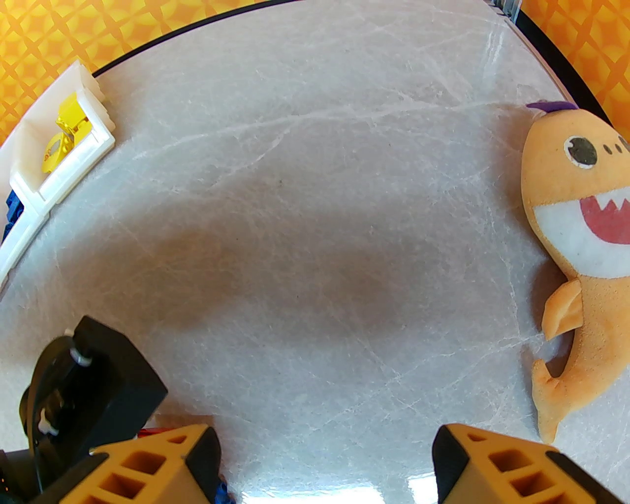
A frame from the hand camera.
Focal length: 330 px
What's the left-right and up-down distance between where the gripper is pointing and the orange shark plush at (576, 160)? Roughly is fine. 153 millimetres right; 79 millimetres up
